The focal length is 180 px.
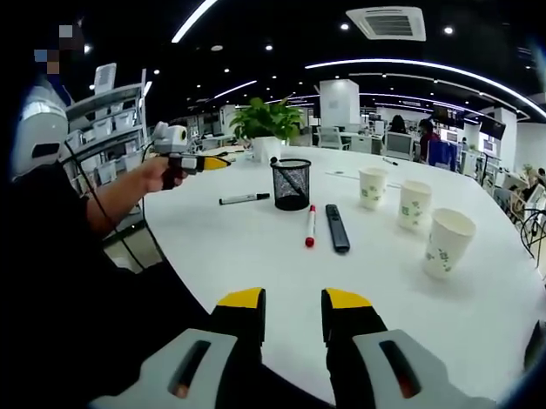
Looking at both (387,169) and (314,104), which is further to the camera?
(314,104)

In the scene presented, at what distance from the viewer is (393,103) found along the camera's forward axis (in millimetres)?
4646

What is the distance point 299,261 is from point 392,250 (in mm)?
150

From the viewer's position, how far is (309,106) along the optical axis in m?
5.43

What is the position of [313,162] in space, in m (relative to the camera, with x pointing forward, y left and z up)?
(0.846, -0.194, 0.203)

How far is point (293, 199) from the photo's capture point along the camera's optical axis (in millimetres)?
389

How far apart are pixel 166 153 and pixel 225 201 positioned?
7.57 inches

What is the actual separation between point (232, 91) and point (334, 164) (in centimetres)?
648.6

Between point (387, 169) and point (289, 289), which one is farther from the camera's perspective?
point (387, 169)

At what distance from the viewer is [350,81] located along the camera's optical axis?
413.6 centimetres

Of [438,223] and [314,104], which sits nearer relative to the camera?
[438,223]

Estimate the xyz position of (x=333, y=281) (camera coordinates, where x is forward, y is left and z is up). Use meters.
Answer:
(0.206, -0.075, -0.096)

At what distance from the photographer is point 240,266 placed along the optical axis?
0.815 feet

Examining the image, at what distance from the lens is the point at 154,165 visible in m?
0.34

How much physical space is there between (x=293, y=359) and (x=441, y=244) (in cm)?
21.0

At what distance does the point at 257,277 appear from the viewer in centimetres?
22.8

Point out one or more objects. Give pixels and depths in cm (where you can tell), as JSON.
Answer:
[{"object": "black marker", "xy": [243, 199], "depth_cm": 46.5}, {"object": "white table", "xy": [256, 256], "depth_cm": 26.8}, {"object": "red-capped whiteboard marker", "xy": [310, 226], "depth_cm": 31.4}, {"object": "black mesh pen holder", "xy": [292, 184]}, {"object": "black laser pointer", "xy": [337, 228], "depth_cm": 29.5}, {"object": "potted plant", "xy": [266, 125], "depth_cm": 77.5}]

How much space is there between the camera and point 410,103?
4.25 metres
